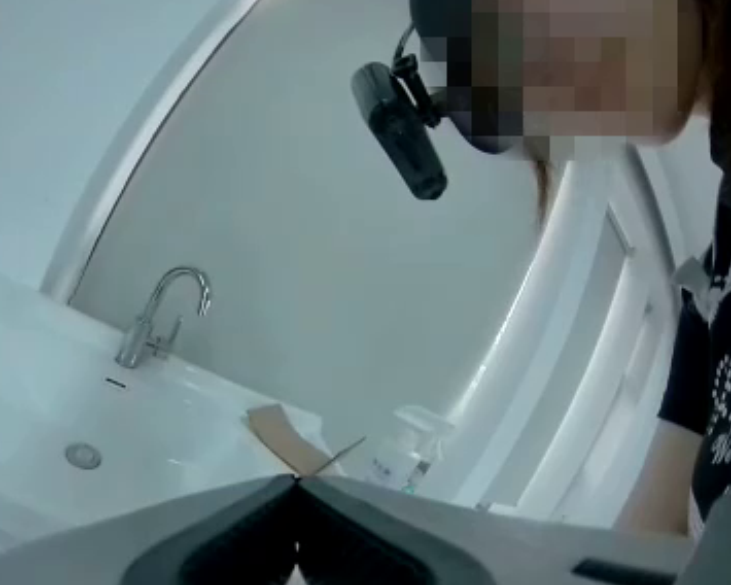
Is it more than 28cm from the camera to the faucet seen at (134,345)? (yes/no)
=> yes
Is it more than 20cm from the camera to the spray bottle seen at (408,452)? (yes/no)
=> yes
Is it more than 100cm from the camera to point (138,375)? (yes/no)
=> no
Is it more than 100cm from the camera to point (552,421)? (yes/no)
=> yes
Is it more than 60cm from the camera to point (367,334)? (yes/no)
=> yes
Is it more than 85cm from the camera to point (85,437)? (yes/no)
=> no
